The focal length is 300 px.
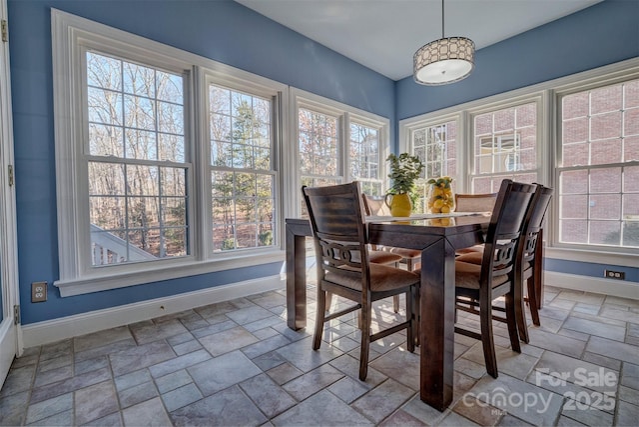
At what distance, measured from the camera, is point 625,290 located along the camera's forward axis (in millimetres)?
2873

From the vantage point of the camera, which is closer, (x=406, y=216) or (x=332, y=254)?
(x=332, y=254)

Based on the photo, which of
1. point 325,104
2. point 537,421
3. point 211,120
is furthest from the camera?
point 325,104

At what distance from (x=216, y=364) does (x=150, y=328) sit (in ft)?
2.85

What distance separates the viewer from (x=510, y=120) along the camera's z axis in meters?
3.75

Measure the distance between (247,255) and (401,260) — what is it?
5.11 ft

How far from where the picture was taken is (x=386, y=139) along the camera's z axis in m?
4.76

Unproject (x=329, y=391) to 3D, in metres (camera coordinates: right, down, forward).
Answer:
(0.05, 0.90, 1.49)

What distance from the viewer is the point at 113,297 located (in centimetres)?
233

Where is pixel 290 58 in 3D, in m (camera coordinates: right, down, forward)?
(-0.34, -1.81, 3.46)

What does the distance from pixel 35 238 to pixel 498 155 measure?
4762mm

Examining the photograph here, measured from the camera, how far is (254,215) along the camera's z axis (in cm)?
323

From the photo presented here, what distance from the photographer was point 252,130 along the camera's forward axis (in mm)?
3217

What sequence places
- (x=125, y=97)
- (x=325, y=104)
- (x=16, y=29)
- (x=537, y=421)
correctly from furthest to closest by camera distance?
(x=325, y=104), (x=125, y=97), (x=16, y=29), (x=537, y=421)

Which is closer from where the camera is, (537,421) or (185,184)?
(537,421)

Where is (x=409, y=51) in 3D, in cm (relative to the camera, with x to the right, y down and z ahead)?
(120, -215, 394)

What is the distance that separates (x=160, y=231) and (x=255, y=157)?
1.21 metres

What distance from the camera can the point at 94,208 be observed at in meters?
2.29

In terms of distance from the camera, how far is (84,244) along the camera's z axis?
7.29 ft

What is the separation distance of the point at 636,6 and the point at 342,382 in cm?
422

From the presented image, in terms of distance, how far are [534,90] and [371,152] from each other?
83.6 inches

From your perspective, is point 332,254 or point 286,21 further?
point 286,21

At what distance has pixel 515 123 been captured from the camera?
371 cm
